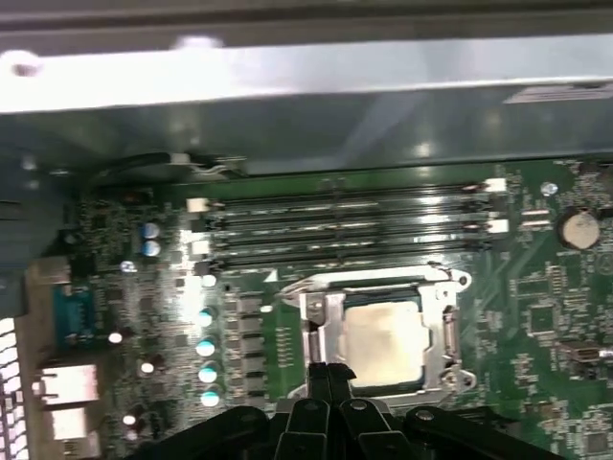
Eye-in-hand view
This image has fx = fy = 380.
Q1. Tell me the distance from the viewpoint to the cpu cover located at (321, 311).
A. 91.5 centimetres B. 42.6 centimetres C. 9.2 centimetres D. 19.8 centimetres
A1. D

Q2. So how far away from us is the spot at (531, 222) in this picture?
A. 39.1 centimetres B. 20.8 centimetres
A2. B

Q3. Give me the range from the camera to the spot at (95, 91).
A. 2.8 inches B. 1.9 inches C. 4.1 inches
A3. B

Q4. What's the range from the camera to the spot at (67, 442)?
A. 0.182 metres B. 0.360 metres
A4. A

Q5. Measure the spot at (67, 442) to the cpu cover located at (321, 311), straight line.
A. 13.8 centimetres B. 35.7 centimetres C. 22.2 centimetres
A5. A

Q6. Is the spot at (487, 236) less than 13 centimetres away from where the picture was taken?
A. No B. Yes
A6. A

